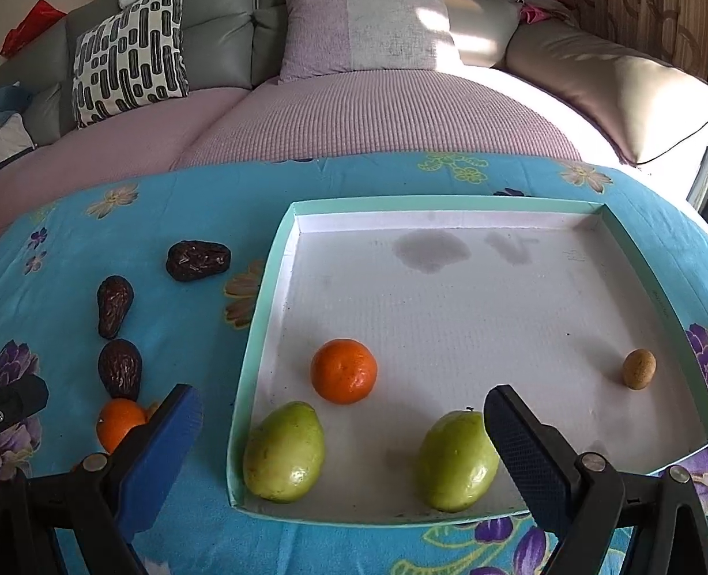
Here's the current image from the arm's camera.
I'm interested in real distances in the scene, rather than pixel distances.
(1) How far is pixel (272,393) located from pixel (305,335)? Tell me briefly.
Solution: Straight line: 4.6 cm.
(2) How far is pixel (513,464) located from pixel (389,103)? Tell me briefly.
Solution: Straight line: 53.0 cm.
(3) How far is pixel (298,479) located from pixel (391,100)? Tell me briefly.
Solution: Straight line: 53.3 cm.
(4) Is it pixel (305,335) or pixel (391,100) that's farther from the camera? Tell me briefly.
Solution: Pixel (391,100), by depth.
